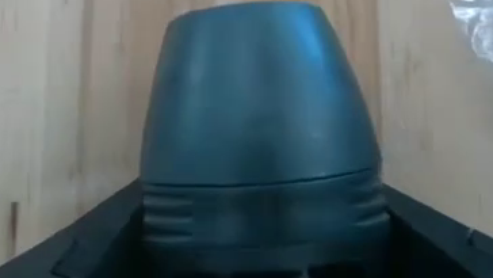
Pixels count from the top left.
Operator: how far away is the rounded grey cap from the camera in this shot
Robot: 7.5 centimeters.
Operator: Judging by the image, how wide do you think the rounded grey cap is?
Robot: 4.0 centimeters.
